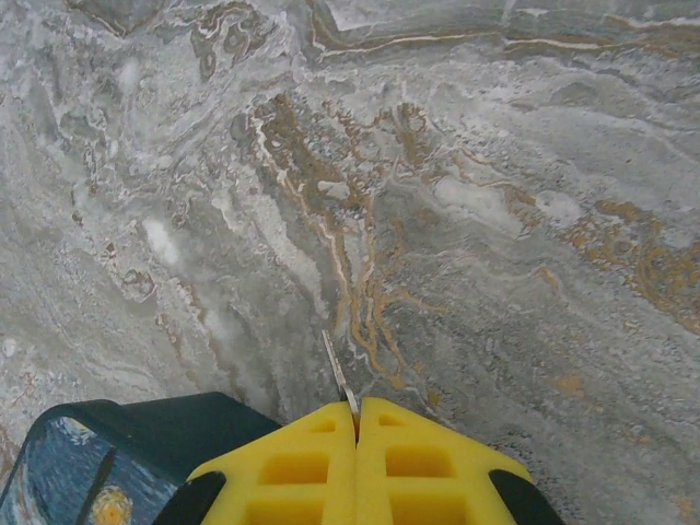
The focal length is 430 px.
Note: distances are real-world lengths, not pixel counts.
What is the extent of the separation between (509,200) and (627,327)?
0.204 feet

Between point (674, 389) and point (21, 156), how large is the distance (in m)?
0.36

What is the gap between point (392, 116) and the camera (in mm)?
193

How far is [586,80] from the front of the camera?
0.17m

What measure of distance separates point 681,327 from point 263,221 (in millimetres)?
171

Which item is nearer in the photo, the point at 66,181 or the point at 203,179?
the point at 203,179

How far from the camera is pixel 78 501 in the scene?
112 mm

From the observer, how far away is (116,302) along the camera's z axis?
8.77 inches

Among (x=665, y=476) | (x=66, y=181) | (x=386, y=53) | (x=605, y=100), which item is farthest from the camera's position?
(x=66, y=181)

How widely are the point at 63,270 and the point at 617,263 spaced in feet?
0.90

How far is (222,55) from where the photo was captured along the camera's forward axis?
23.3 cm

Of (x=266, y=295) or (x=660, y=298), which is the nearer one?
(x=660, y=298)

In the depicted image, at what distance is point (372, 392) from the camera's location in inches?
6.78

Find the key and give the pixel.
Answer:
[337, 372]

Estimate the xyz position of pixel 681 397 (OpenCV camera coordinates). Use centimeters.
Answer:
(10.9, 4.5, 14.0)

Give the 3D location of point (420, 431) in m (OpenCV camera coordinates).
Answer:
(0.012, 0.030, 0.076)

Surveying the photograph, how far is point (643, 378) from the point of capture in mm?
144

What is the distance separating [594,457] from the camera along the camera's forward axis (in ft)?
0.47
